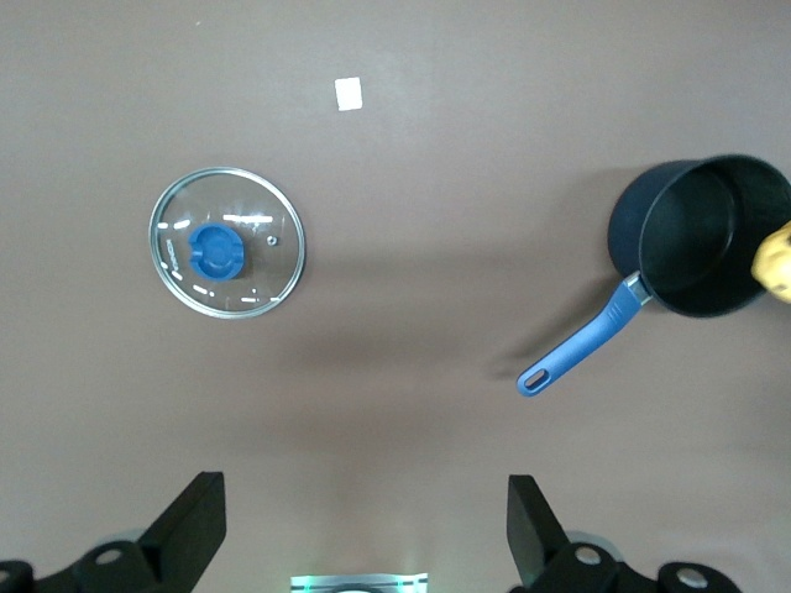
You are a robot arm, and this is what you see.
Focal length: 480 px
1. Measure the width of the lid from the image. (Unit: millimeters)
About 170 mm
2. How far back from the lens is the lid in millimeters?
About 491 mm
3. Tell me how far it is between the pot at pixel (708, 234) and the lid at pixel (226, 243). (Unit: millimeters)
About 552 mm
